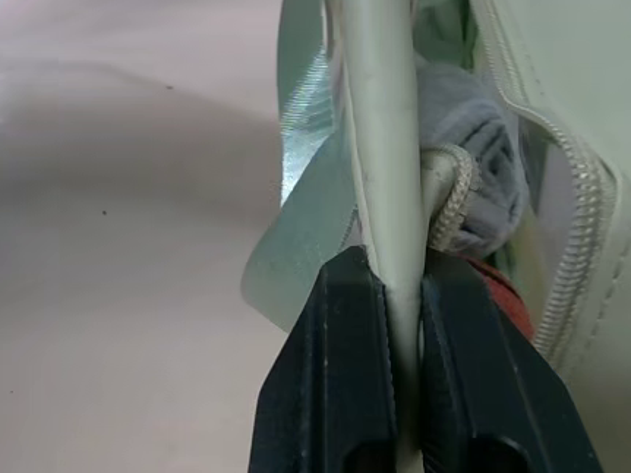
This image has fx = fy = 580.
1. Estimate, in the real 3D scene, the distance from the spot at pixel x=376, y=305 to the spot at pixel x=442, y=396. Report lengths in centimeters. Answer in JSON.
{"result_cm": 1.3}
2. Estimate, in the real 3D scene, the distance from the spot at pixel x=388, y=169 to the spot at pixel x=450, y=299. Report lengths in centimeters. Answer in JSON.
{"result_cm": 2.1}
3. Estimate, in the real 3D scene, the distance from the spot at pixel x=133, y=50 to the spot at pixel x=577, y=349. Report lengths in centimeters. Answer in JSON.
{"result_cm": 33.6}
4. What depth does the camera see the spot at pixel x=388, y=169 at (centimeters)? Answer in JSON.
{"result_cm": 8.2}
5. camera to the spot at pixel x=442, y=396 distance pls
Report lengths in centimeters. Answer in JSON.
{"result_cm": 6.5}
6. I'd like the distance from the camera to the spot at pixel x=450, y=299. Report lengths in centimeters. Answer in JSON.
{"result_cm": 7.2}
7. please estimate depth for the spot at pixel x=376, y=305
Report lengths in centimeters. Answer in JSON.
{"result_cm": 7.2}
